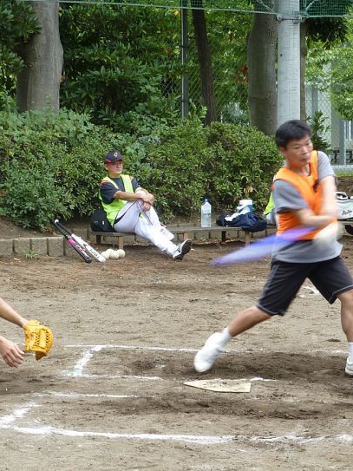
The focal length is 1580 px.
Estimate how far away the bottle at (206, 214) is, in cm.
1730.0
